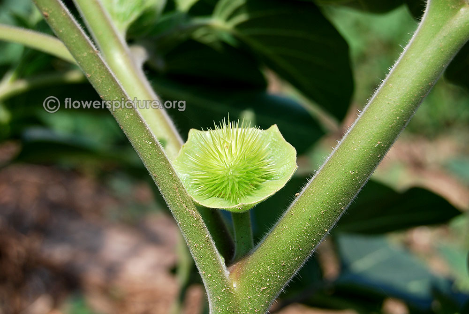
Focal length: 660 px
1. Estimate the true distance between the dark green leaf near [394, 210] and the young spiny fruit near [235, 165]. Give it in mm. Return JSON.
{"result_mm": 151}
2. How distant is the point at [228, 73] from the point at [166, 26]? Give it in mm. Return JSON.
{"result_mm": 88}
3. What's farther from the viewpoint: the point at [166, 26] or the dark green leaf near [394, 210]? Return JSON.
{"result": "dark green leaf near [394, 210]"}
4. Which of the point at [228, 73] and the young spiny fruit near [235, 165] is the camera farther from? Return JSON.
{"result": "point at [228, 73]"}
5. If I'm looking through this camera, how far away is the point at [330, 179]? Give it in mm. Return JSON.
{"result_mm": 155}
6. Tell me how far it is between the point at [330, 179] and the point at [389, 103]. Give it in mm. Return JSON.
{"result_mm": 23}
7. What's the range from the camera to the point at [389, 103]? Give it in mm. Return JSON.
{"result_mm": 156}
